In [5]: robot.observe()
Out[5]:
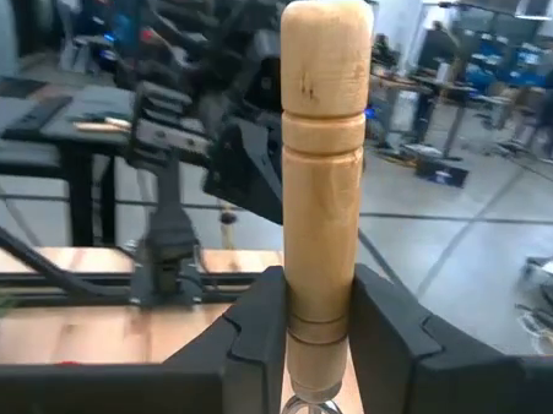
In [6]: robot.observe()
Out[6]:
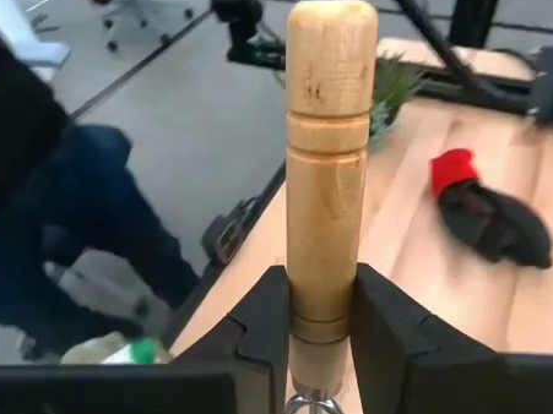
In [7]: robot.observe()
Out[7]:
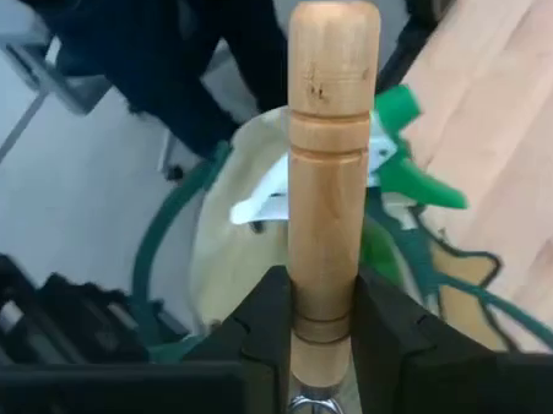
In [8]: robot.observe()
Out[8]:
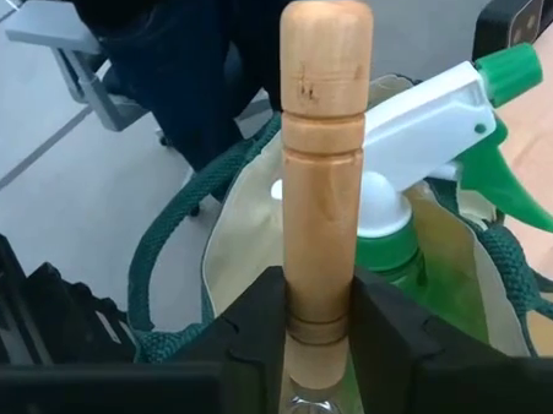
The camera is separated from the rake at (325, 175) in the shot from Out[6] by eight centimetres.
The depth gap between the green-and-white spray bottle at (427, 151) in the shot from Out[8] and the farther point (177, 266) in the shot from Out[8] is one hundred twenty-three centimetres.
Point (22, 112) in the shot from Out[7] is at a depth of one hundred ninety-one centimetres.
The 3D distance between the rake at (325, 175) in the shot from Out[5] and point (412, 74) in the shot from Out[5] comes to five hundred fifty-six centimetres.
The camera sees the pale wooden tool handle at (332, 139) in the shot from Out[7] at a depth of eight centimetres.
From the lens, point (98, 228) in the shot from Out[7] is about one hundred fifty-two centimetres away.
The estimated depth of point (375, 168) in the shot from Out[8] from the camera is fourteen centimetres.
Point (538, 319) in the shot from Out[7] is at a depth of twenty-five centimetres.
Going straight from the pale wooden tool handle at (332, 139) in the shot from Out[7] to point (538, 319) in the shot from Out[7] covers twenty-four centimetres.
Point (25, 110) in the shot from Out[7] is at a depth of one hundred ninety-one centimetres.
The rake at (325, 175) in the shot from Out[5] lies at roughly eight centimetres from the camera.
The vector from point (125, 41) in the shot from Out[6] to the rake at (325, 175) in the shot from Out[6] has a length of three hundred twenty-nine centimetres.
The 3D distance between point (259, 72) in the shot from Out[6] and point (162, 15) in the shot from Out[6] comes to one hundred twenty-four centimetres.
